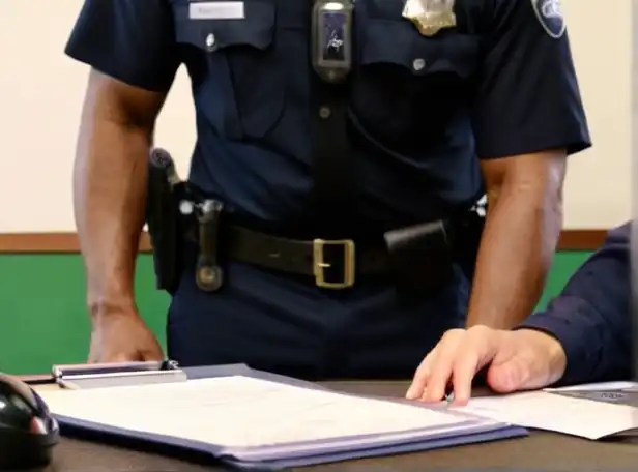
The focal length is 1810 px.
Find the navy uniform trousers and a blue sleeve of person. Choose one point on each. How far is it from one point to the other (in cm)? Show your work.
Navy uniform trousers: at (310, 325), depth ~ 194.5 cm
Blue sleeve of person: at (596, 315), depth ~ 158.2 cm
Difference across the image ~ 25.4 cm
Depth difference = 194.5 - 158.2 = 36.3 cm
Total distance = sqrt(difference across the image**2 + depth difference**2) = sqrt(25.4**2 + 36.3**2) = 44.3 cm
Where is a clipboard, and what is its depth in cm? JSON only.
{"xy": [277, 455], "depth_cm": 113.6}
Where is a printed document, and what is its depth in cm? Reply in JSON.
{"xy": [250, 413], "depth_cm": 126.6}
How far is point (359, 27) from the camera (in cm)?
198.5
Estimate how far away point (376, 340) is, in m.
1.959
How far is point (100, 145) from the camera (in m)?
2.102
